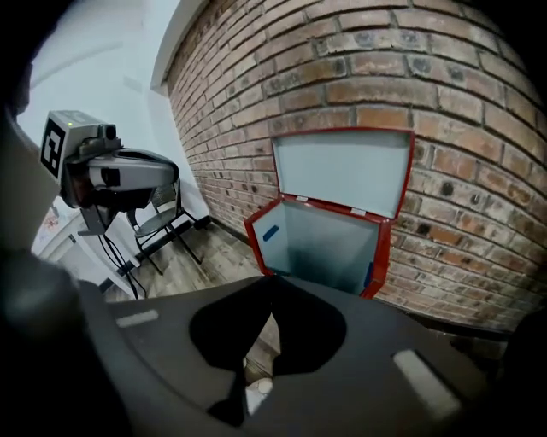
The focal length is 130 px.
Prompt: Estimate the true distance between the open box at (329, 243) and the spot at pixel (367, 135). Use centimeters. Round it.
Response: Roughly 34 cm

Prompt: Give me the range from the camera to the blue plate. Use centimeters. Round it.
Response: I'd need a view that shows the blue plate, and this one doesn't.

